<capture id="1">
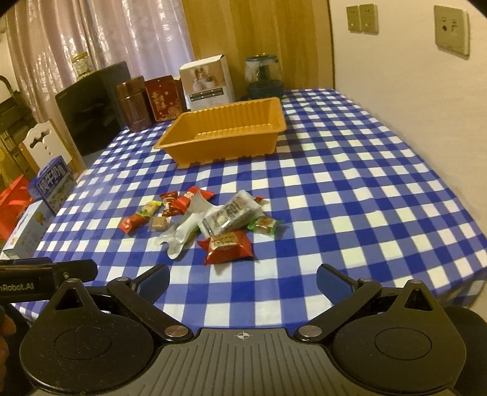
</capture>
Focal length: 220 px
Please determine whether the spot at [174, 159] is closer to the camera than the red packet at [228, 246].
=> No
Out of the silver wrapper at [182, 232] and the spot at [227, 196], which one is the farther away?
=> The spot at [227, 196]
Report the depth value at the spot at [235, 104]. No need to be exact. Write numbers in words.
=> Twenty-two inches
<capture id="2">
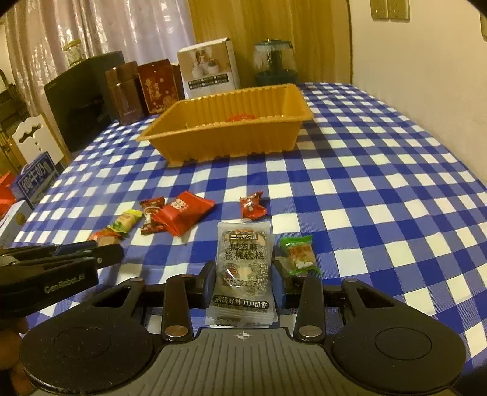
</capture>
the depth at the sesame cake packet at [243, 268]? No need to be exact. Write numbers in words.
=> Five inches
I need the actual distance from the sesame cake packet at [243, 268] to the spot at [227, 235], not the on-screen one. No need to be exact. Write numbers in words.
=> One inch
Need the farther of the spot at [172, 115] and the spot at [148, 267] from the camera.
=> The spot at [172, 115]
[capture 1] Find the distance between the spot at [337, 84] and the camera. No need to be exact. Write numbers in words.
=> Twenty-eight inches
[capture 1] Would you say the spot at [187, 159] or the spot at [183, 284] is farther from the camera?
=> The spot at [187, 159]
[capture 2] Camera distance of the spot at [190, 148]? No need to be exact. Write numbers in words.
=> Fourteen inches
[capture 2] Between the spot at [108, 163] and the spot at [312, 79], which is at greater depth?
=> The spot at [312, 79]
